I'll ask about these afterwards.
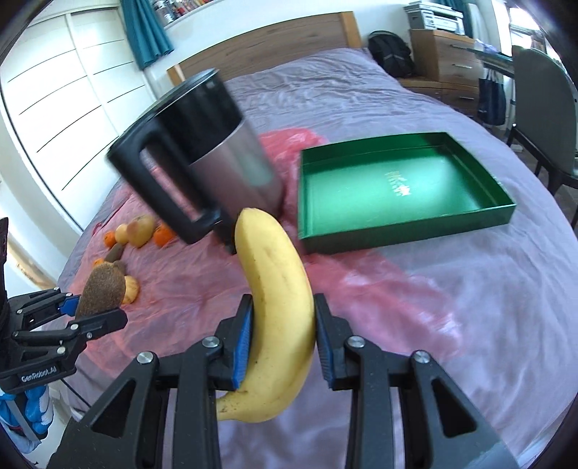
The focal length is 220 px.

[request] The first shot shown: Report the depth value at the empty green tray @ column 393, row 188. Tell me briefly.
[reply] Roughly 11.4 inches from the viewpoint.
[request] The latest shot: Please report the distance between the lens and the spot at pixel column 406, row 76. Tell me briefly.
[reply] Approximately 42.4 inches.
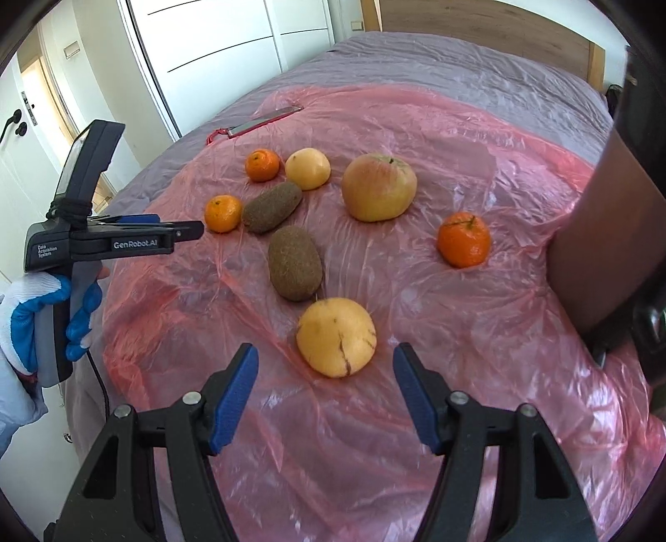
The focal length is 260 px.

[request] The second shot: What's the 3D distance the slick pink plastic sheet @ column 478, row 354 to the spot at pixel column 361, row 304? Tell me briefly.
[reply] Around 3.7 inches, point to point.
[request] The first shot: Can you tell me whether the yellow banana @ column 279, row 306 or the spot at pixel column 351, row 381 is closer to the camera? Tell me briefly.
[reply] That would be the spot at pixel column 351, row 381.
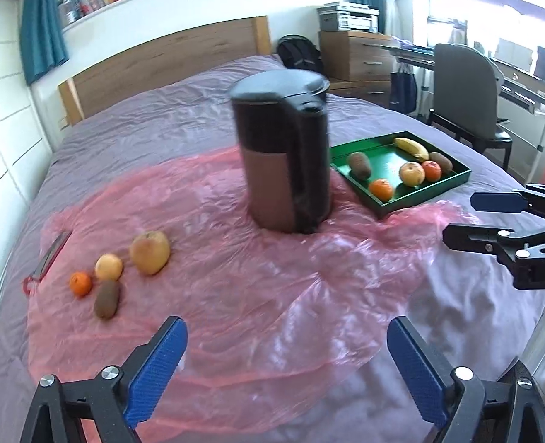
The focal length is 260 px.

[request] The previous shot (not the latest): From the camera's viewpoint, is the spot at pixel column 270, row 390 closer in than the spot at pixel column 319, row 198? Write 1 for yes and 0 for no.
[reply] 1
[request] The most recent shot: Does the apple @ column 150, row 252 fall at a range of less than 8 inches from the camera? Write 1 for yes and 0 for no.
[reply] 0
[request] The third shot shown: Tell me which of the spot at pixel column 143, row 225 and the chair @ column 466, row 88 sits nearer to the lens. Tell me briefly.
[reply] The spot at pixel column 143, row 225 is closer.
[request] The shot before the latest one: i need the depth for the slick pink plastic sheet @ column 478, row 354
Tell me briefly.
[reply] It's 5.6 inches away.
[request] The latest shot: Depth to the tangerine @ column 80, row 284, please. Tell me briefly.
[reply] 13.9 inches, roughly.
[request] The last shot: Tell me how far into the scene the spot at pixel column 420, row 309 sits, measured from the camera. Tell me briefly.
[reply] Around 10.3 inches.
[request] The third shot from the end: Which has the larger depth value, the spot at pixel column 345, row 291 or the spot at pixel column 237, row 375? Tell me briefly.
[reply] The spot at pixel column 345, row 291 is further away.
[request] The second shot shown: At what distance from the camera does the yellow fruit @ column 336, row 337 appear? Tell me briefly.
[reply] The camera is 5.9 inches from the yellow fruit @ column 336, row 337.
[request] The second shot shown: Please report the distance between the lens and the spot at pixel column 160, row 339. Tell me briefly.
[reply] 7.2 inches from the camera.
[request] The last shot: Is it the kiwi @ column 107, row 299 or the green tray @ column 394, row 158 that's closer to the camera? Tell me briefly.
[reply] The kiwi is nearer the lens.
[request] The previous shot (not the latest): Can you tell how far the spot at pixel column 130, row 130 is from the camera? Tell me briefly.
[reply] The spot at pixel column 130, row 130 sits about 32.1 inches away.
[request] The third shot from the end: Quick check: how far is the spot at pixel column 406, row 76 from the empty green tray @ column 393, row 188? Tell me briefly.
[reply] approx 60.8 inches
